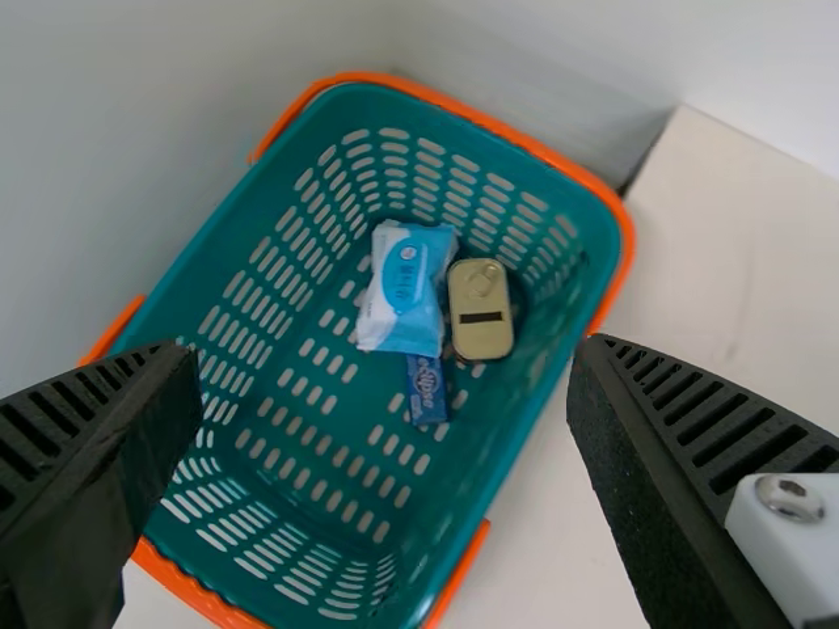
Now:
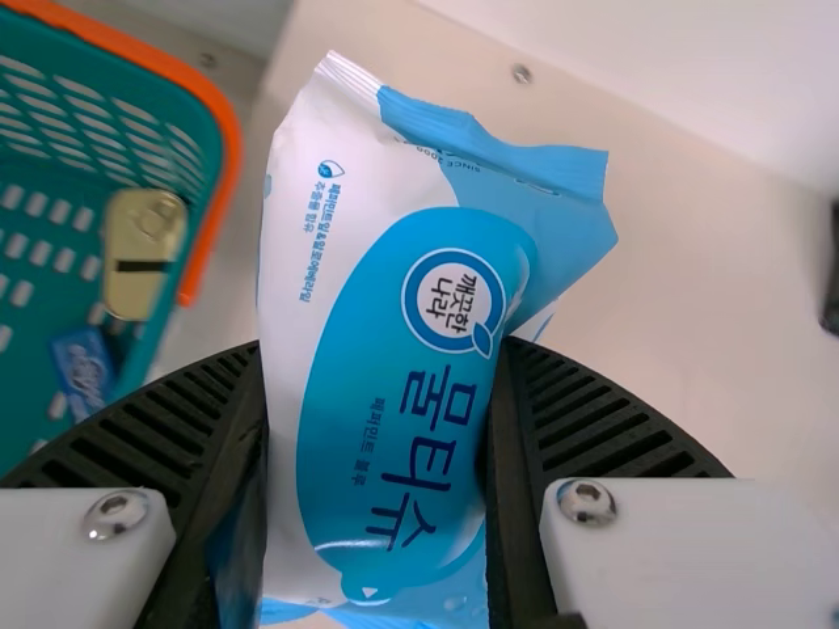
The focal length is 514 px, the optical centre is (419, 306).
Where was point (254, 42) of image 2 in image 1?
[590, 156]
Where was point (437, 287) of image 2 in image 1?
out of view
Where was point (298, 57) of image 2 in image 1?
[655, 176]
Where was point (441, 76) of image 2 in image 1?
[773, 204]
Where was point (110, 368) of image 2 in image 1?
[441, 379]
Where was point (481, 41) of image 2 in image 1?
[815, 178]
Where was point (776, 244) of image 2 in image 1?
out of view
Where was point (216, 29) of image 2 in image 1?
[562, 143]
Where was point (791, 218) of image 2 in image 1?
out of view
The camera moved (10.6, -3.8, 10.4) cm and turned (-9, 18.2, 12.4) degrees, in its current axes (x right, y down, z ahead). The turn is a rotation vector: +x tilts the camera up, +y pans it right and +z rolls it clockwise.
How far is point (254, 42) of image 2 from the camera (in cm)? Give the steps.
Same point in image 1: (590, 156)
Lens distortion: small
With the camera's turn undone = (590, 156) rotated by (9, -18.2, -12.4) degrees = (382, 55)
Disparity in x = 382 - 254 = 128 px
Pixels from centre = 382 - 419 = -37 px
Depth = (focal length * move right - pixels from centre * move ahead) / disparity = (514 * 10.6 - (-37) * 10.4) / 128 = (5448.4 - (-384.8)) / 128 = 5833.2 / 128 = 45.6 cm
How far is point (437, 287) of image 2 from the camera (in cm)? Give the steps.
Same point in image 1: out of view, so can't triangulate
Estimated depth: about 10.5 cm
